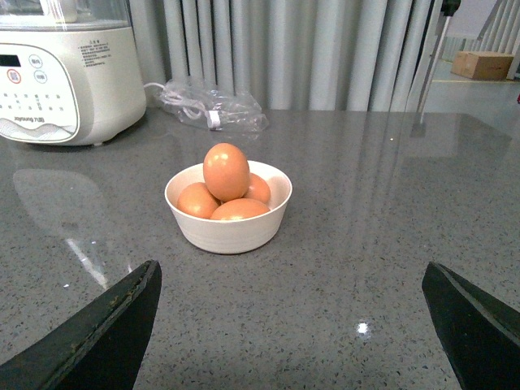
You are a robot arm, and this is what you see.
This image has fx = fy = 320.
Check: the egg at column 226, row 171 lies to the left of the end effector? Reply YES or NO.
YES
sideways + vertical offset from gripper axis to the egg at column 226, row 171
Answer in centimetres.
left 3.8; down 5.0
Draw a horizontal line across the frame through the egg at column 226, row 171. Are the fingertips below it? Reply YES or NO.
YES
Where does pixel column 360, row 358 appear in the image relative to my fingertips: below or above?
below
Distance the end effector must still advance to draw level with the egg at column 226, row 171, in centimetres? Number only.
17.9
